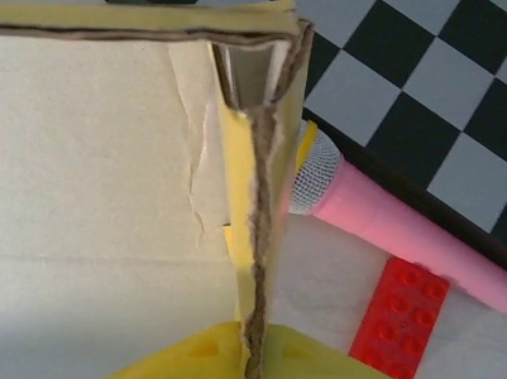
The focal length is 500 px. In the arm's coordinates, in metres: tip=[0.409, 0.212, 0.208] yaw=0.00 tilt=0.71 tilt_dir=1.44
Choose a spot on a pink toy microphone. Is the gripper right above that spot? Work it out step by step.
Pink toy microphone: pixel (410, 229)
Spot straight below the gripper: (211, 317)
Gap right in the picture ~ 0.106 m
Gap up in the picture ~ 0.043 m
Picture right, in the arm's axes = (cos(yaw), sin(yaw)) = (cos(0.00), sin(0.00)) = (1.000, 0.000)
Picture up, in the arm's axes = (-sin(yaw), cos(yaw)) = (0.000, 1.000)
Move = gap right * picture right + gap up * picture up = 0.106 * (1.000, 0.000) + 0.043 * (0.000, 1.000) = (0.106, 0.043) m
Goal = tip + move = (0.409, 0.212) + (0.106, 0.043) = (0.515, 0.255) m
Length of the move = sqrt(0.106**2 + 0.043**2) = 0.114 m
Lined up (within 0.02 m)? 0.114 >= 0.02, so no
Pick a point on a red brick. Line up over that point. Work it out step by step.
Red brick: pixel (405, 317)
Spot straight below the gripper: (211, 317)
Gap right in the picture ~ 0.105 m
Gap up in the picture ~ -0.003 m
Picture right, in the arm's axes = (cos(yaw), sin(yaw)) = (cos(0.00), sin(0.00)) = (1.000, 0.000)
Picture up, in the arm's axes = (-sin(yaw), cos(yaw)) = (0.000, 1.000)
Move = gap right * picture right + gap up * picture up = 0.105 * (1.000, 0.000) + (-0.003) * (0.000, 1.000) = (0.105, -0.003) m
Goal = tip + move = (0.409, 0.212) + (0.105, -0.003) = (0.514, 0.209) m
Length of the move = sqrt(0.105**2 + (-0.003)**2) = 0.105 m
Lined up already (within 0.02 m)? 0.105 >= 0.02, so no
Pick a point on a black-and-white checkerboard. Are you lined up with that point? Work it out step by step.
Black-and-white checkerboard: pixel (449, 52)
Spot straight below the gripper: (211, 317)
Gap right in the picture ~ 0.132 m
Gap up in the picture ~ 0.141 m
Picture right, in the arm's axes = (cos(yaw), sin(yaw)) = (cos(0.00), sin(0.00)) = (1.000, 0.000)
Picture up, in the arm's axes = (-sin(yaw), cos(yaw)) = (0.000, 1.000)
Move = gap right * picture right + gap up * picture up = 0.132 * (1.000, 0.000) + 0.141 * (0.000, 1.000) = (0.132, 0.141) m
Goal = tip + move = (0.409, 0.212) + (0.132, 0.141) = (0.541, 0.353) m
Length of the move = sqrt(0.132**2 + 0.141**2) = 0.193 m
Lined up (within 0.02 m)? 0.193 >= 0.02, so no
